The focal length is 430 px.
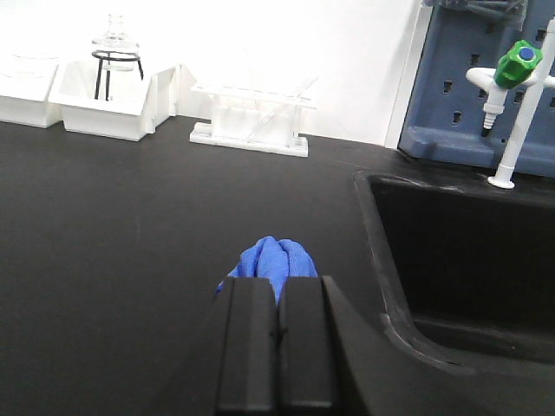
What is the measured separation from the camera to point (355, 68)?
890mm

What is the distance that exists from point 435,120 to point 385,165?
17.2cm

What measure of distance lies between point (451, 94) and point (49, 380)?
0.833 m

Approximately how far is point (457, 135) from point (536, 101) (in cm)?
17.7

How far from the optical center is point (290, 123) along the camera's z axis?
0.809 m

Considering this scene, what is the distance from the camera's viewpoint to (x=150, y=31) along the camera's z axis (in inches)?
34.41

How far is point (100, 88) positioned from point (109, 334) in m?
0.549

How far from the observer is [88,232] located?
471 mm

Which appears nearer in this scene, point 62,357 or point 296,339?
point 296,339

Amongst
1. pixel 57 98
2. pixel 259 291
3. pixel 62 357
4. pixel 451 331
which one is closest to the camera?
pixel 259 291

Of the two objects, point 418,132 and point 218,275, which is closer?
point 218,275

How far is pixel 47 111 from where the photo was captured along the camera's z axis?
29.33 inches

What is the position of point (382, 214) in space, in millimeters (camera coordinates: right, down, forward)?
(189, 40, 772)

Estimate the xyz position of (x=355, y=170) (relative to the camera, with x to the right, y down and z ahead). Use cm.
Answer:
(14.0, -3.9, 77.6)

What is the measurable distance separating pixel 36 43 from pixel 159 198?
0.561m

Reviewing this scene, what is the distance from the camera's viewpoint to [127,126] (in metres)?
0.743

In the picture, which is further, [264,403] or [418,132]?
[418,132]

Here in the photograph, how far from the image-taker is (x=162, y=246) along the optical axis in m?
0.466

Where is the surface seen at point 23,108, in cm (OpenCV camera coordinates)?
(-43.1, -14.2, 74.1)

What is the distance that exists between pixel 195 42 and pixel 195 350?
873 mm

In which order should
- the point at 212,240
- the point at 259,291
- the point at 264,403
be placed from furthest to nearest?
the point at 212,240 → the point at 259,291 → the point at 264,403

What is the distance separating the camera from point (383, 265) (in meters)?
0.488

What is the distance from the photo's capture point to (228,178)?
26.18 inches
